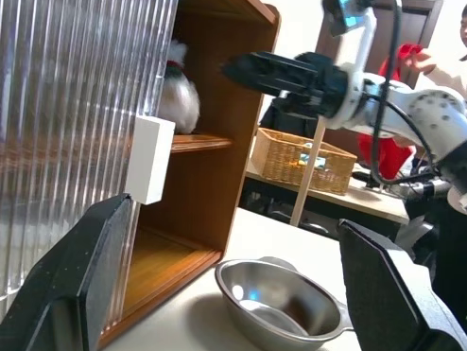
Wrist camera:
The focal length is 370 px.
Which direction in the image, down or up, should the wicker basket at pixel <278, 160> be moved toward the steel bowl at pixel <280, 308>?
=> Down
Is the gripper opening of 8.8 inches wide enough to fit around the steel bowl at pixel <280, 308>? Answer yes or no.
=> Yes
Seen from the camera, does the wicker basket at pixel <278, 160> have to move closer or farther to get over to the steel bowl at pixel <280, 308>?
=> Closer
